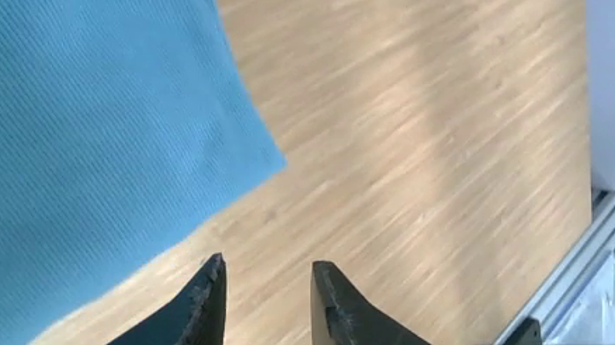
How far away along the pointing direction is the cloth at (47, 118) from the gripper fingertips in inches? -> 2.0
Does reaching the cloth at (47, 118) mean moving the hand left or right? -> left
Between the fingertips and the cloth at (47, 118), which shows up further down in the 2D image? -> the fingertips
